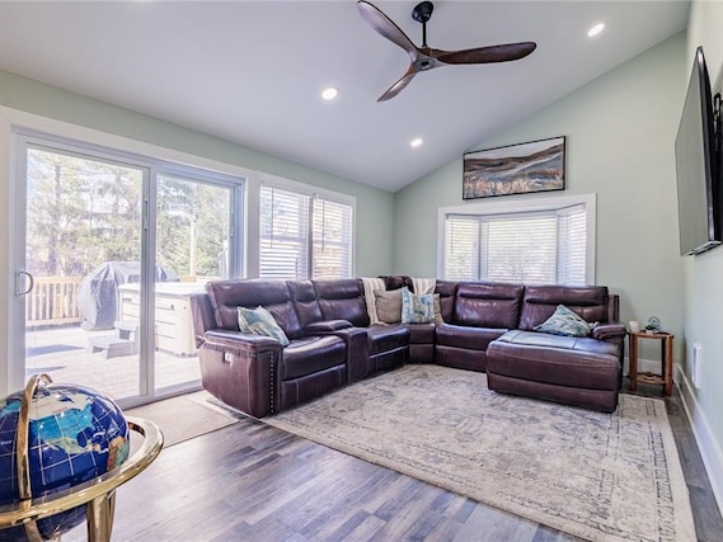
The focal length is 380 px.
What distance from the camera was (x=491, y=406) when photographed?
3.31 metres

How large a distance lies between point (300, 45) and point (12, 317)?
2874mm

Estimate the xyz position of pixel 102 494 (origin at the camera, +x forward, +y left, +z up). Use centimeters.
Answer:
(74, 50, -43)

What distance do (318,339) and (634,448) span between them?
253cm

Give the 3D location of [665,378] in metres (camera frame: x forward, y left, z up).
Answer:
(3.65, -2.88, -1.02)

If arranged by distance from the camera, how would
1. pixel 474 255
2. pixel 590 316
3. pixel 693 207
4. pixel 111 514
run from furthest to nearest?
pixel 474 255 → pixel 590 316 → pixel 693 207 → pixel 111 514

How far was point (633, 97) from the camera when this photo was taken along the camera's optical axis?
174 inches

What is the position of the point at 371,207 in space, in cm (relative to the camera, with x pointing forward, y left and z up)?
(606, -16, 100)

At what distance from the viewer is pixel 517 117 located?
201 inches

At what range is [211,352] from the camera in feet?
10.7

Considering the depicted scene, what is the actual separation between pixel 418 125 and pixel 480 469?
3.82m

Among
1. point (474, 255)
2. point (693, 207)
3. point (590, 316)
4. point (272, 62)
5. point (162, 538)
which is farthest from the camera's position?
point (474, 255)

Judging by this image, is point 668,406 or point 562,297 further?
point 562,297

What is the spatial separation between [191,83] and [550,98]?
13.7 ft

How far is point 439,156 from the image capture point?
5635mm

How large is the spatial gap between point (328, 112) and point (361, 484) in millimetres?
3409

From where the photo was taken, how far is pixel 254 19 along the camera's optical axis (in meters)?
2.72

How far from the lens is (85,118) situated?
293cm

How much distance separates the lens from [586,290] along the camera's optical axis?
14.5 ft

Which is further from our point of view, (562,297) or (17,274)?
(562,297)

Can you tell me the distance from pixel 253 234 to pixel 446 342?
103 inches

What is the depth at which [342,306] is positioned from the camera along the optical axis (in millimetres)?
4725
